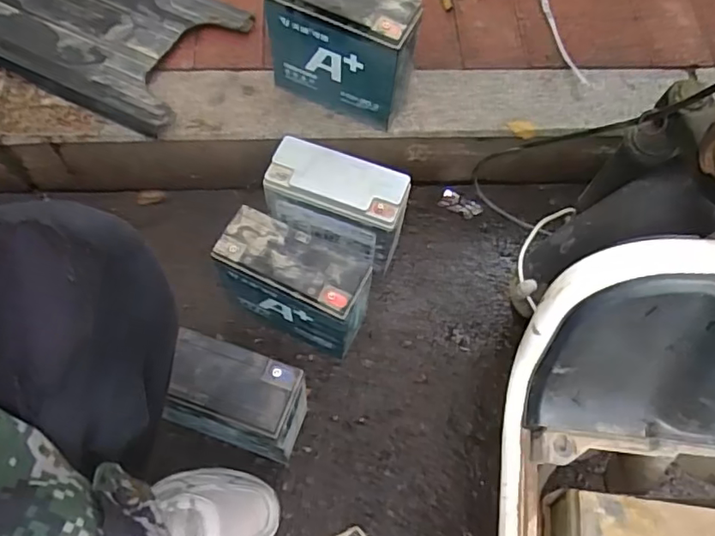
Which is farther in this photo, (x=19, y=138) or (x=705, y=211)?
(x=19, y=138)

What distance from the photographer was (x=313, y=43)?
27.63 inches

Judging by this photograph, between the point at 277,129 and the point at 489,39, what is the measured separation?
0.361 meters

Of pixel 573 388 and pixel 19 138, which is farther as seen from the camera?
pixel 19 138

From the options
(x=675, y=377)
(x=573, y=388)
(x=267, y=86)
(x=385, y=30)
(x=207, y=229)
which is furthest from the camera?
(x=207, y=229)

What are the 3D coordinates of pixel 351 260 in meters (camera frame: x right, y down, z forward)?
(-0.007, -0.009, 0.660)

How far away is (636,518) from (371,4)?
58.5 cm

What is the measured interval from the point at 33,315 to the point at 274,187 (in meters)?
0.479

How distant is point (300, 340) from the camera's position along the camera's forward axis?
789 mm

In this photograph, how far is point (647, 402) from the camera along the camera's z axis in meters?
0.431

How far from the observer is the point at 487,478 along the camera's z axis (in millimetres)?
723

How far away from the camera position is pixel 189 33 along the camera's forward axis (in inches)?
32.16

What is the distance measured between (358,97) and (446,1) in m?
0.288

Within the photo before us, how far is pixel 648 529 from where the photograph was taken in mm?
431

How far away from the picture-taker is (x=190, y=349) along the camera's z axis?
1.985ft

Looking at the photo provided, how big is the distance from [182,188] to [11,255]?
0.616 m

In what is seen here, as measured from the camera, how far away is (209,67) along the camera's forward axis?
0.823 m

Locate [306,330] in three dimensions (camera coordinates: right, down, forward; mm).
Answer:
(-66, 81, 739)

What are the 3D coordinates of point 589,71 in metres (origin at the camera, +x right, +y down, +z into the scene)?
(0.353, -0.299, 0.861)

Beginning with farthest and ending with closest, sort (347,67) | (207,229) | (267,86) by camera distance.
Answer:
(207,229) > (267,86) > (347,67)

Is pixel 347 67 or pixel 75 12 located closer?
pixel 347 67

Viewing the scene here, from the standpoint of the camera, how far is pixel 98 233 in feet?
1.017

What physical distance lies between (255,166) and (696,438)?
2.121 feet
